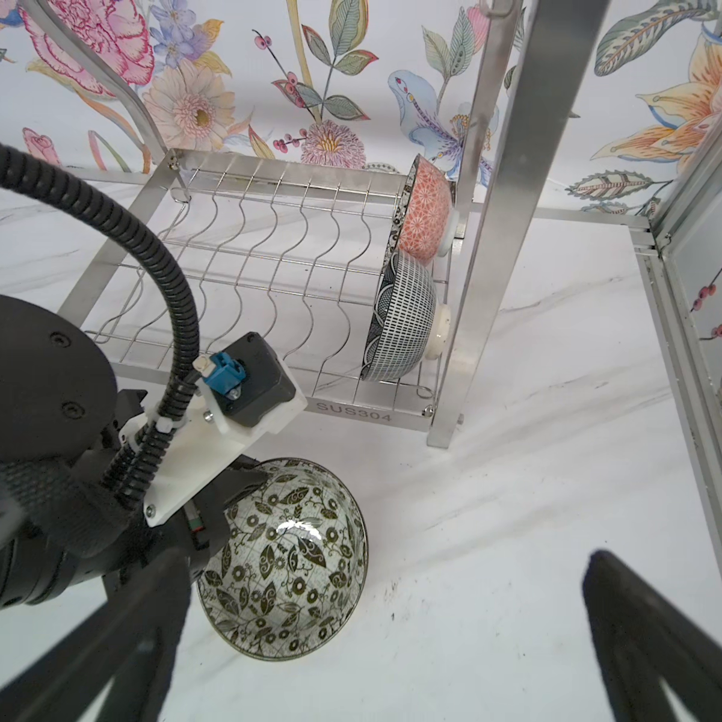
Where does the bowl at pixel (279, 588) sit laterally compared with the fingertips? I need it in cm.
7.2 cm to the left
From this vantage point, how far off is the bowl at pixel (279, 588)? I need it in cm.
about 29.2 cm
